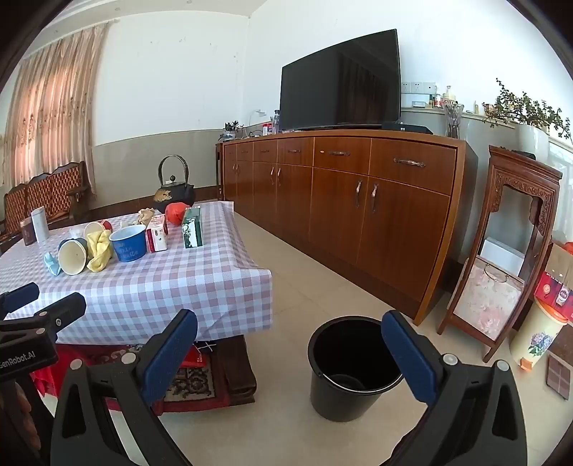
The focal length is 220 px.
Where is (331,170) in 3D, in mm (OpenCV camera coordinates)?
(213, -387, 1051)

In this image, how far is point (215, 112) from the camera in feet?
7.878

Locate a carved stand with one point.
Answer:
(508, 251)

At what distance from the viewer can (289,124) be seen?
163.8cm

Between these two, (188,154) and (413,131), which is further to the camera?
(188,154)

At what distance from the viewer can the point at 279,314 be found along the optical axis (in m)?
0.887

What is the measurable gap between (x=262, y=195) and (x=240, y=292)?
4.769 ft

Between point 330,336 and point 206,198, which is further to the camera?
point 206,198

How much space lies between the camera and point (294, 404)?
51.4cm

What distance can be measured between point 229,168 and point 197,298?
7.076ft

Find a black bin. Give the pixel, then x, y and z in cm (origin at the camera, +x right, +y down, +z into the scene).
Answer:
(353,358), at (19.0, 33.0, 57.3)

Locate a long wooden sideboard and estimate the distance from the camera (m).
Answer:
(340, 200), 1.050 m

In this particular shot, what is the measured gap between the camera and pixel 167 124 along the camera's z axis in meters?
2.128

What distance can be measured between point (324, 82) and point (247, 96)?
1627 mm

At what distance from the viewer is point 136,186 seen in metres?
2.200

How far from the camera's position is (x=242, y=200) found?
6.672ft

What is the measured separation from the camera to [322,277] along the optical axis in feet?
3.794

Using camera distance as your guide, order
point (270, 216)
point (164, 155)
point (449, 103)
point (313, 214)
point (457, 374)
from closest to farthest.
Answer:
1. point (457, 374)
2. point (449, 103)
3. point (313, 214)
4. point (270, 216)
5. point (164, 155)

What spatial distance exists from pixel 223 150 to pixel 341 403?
250.4cm

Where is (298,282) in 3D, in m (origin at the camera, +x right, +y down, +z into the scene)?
(0.049, 0.180, 1.119)
